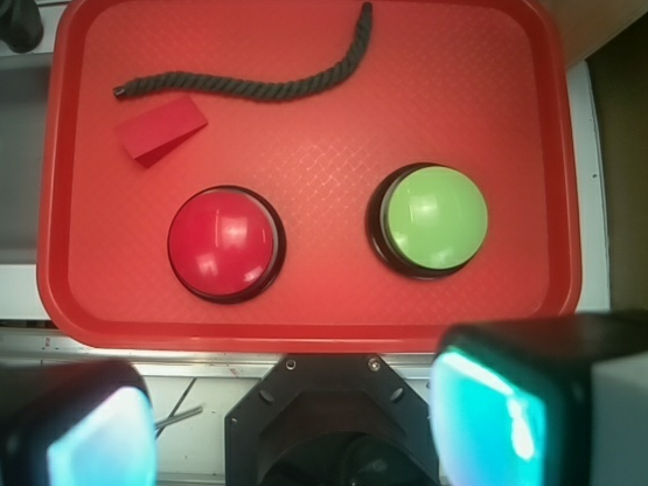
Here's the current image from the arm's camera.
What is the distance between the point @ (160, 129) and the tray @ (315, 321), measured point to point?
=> It comes to 19.0 cm.
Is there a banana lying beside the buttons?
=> No, there is no banana in view.
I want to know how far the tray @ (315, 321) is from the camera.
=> Estimated at 29.2 cm.
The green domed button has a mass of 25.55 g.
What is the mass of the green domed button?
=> 25.55 g
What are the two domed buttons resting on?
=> A red tray
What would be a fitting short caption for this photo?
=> Buttons and rope seen from above
